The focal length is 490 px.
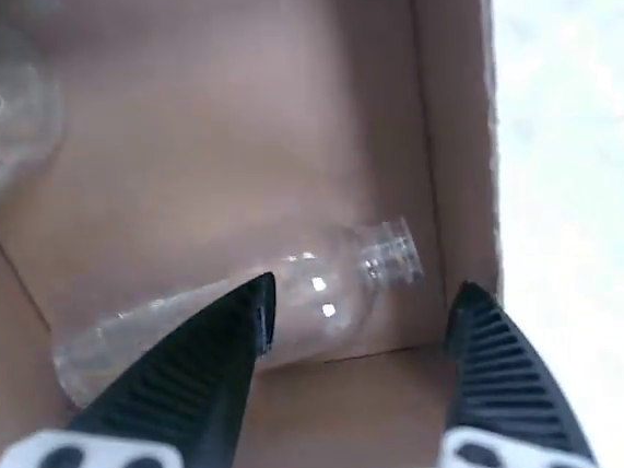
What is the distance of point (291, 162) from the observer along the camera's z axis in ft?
0.56

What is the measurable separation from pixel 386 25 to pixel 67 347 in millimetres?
169

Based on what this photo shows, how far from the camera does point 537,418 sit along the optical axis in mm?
86

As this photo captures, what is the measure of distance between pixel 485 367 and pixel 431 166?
3.54 inches

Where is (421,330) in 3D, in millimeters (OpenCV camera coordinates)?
(45, 40, 205)

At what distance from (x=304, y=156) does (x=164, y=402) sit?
0.335 feet

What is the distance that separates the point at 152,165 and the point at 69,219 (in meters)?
0.04

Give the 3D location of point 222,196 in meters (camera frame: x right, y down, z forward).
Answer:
(-0.032, -0.014, 0.177)

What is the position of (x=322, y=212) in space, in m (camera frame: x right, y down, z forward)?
(0.004, -0.008, 0.180)

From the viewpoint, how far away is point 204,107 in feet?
0.53

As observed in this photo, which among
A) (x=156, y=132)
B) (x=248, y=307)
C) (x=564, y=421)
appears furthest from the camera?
(x=156, y=132)

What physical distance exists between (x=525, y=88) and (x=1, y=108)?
0.16 meters

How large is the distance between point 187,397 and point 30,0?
12.9 centimetres

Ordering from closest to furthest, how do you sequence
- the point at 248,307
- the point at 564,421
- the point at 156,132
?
1. the point at 564,421
2. the point at 248,307
3. the point at 156,132

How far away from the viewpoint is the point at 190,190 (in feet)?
0.57

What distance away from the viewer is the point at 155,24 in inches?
5.97

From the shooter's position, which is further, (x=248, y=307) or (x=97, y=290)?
(x=97, y=290)

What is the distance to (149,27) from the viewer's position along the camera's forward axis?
15.2cm

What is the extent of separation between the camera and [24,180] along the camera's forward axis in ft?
0.57

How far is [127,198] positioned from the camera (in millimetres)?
177

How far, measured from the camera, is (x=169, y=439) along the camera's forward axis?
0.08 meters

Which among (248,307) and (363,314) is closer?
(248,307)

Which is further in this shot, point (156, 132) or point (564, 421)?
point (156, 132)
